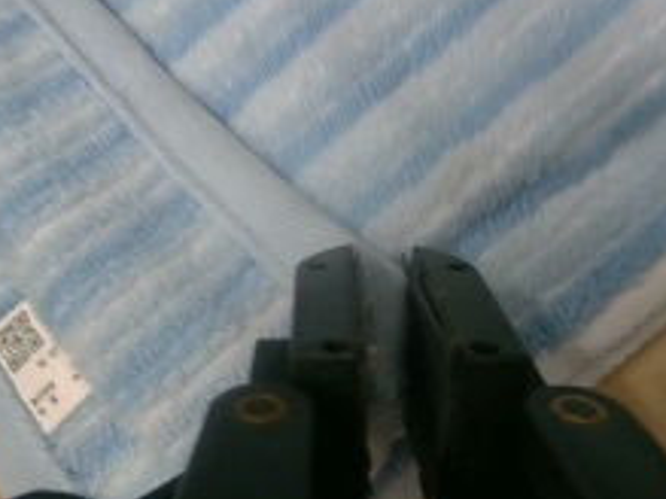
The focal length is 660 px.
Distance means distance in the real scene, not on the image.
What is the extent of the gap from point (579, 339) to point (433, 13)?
0.212ft

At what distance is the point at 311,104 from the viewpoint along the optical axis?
127 millimetres

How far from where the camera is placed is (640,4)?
4.23 inches

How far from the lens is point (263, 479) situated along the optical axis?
0.060 m

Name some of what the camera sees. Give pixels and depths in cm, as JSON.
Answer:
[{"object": "small white label", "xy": [34, 357], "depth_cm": 12.5}]

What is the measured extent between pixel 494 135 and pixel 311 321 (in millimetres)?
47

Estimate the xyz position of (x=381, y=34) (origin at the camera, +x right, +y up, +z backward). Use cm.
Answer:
(0.9, 4.0, -12.6)

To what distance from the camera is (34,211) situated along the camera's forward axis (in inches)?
5.37

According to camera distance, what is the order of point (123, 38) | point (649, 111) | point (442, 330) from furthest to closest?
point (123, 38) → point (649, 111) → point (442, 330)

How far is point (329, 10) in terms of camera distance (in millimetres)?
132

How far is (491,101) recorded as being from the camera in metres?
0.112

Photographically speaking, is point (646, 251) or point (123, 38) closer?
point (646, 251)

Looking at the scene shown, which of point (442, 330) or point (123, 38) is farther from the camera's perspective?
point (123, 38)

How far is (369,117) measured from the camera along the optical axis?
4.77 inches

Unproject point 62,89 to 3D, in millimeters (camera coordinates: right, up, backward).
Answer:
(-61, 36, -147)

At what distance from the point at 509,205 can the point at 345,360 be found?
0.044 metres

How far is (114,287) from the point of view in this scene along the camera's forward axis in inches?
4.87

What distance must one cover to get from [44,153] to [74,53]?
0.026 meters
